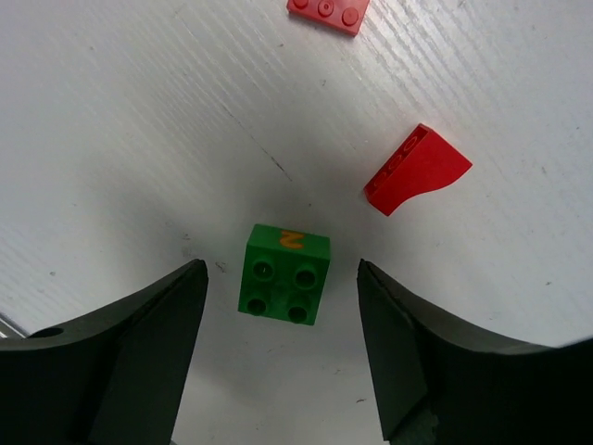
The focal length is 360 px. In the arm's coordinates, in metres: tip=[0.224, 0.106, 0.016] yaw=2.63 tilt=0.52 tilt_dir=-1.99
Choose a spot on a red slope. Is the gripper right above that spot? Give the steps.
Red slope: pixel (417, 169)
Where the gripper would land: (281, 268)
Gap right in the picture ≈ 0.047 m
Gap up in the picture ≈ 0.043 m
Picture right, in the arm's axes = (cos(yaw), sin(yaw)) = (cos(2.63), sin(2.63)) = (-0.872, 0.490)
Picture up, in the arm's axes = (-sin(yaw), cos(yaw)) = (-0.490, -0.872)
Move = gap right * picture right + gap up * picture up = 0.047 * (-0.872, 0.490) + 0.043 * (-0.490, -0.872) = (-0.062, -0.014) m
Goal = tip + move = (0.224, 0.106) + (-0.062, -0.014) = (0.162, 0.092) m
Length of the move = sqrt((-0.062)^2 + (-0.014)^2) = 0.064 m
Lined up (within 0.02 m)? 0.064 >= 0.02, so no
